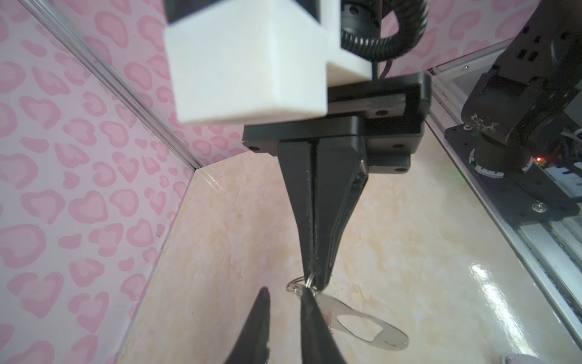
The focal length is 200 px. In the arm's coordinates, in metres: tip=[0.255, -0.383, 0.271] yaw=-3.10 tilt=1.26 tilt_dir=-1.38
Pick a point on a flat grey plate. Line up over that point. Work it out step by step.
Flat grey plate: pixel (362, 324)
Spot straight below the gripper: (365, 356)
Error right in the picture ≈ 0.005 m
Error up in the picture ≈ 0.033 m
Picture right, in the arm's axes = (cos(yaw), sin(yaw)) = (cos(-3.10), sin(-3.10)) = (-0.999, -0.042)
Picture up, in the arm's axes = (-sin(yaw), cos(yaw)) = (0.042, -0.999)
Move = error right × picture right + error up × picture up = 0.005 × (-0.999, -0.042) + 0.033 × (0.042, -0.999) = (-0.004, -0.033) m
Target = tip + move = (0.255, -0.383) + (-0.004, -0.033) = (0.251, -0.416) m
Distance to move = √((-0.004)² + (-0.033)²) = 0.033 m
Lined up before the move (within 0.02 m)? 0.033 ≥ 0.02, so no
